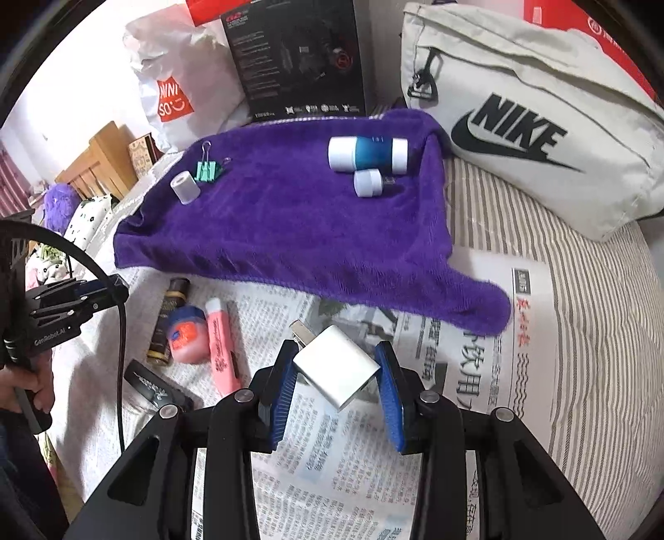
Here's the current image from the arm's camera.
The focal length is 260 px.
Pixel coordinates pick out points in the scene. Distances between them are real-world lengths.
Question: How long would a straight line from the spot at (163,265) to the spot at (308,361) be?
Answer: 195 millimeters

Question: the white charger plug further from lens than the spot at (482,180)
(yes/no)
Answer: No

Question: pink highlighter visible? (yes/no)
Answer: Yes

